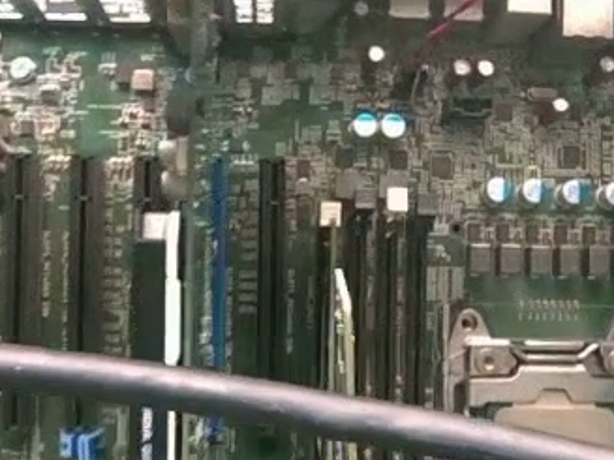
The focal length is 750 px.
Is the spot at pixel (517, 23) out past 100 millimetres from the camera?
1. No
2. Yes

2.

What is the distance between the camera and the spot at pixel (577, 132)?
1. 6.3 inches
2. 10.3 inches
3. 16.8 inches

2.

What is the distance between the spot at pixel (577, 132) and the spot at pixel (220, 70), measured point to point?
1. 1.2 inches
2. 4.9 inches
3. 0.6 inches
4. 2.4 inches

2.

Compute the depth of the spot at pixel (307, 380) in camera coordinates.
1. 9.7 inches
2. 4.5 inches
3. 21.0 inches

1.

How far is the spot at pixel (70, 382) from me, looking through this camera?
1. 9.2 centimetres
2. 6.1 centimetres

1.

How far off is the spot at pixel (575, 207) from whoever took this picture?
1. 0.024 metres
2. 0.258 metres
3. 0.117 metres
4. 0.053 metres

2.

